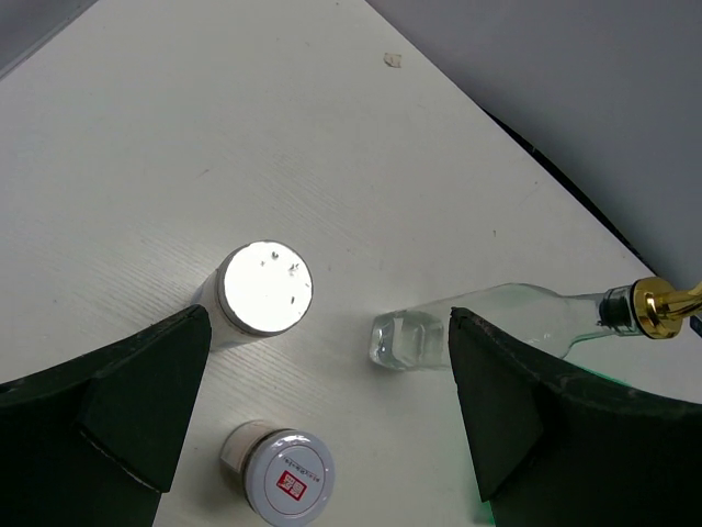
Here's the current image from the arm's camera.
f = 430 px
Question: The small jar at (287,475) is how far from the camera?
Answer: I'd estimate 289 mm.

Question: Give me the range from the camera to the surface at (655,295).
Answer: 230 mm.

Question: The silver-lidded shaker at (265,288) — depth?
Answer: The camera is 257 mm from the silver-lidded shaker at (265,288).

